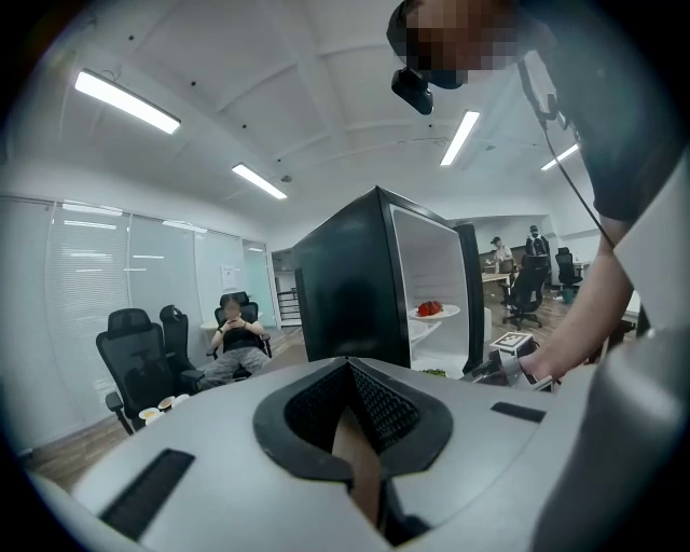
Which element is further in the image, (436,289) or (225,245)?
(225,245)

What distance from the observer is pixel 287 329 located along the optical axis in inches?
161.14

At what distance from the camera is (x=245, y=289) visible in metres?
3.23

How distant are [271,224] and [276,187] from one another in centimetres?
169.4

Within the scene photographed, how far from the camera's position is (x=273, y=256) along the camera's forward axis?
427.2cm

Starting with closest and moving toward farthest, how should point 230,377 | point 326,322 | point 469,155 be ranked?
point 326,322 → point 230,377 → point 469,155

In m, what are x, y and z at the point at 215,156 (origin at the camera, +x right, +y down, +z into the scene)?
(-2.235, -2.113, 1.979)

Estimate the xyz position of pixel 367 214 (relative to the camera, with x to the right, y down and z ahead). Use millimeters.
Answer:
(31, -90, 217)

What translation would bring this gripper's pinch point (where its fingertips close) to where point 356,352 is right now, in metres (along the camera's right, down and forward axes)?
(0.012, 0.074, 0.159)

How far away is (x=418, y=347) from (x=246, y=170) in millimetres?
2804

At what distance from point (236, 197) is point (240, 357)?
344.0 centimetres

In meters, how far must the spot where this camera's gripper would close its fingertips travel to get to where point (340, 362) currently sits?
0.01

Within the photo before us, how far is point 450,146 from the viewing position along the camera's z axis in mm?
1767

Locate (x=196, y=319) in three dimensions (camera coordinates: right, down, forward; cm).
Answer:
(-236.1, 65.2, 204.7)

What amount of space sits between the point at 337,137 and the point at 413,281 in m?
3.28

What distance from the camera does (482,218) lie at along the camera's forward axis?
9.874 ft

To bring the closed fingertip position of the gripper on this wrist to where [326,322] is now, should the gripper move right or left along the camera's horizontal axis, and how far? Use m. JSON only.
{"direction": "left", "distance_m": 0.047}

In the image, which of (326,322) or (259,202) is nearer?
(326,322)

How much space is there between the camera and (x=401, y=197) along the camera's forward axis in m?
0.25

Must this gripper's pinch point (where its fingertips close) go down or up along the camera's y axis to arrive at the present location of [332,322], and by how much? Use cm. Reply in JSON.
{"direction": "down", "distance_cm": 3.4}

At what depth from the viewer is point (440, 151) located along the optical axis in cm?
271.7

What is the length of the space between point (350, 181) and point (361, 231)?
12.947 feet

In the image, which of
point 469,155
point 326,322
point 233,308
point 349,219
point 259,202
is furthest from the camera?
point 259,202

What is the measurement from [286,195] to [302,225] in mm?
1024

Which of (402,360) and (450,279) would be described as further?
(450,279)

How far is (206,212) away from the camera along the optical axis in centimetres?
243.6

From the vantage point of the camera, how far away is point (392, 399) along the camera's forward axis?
0.07 m
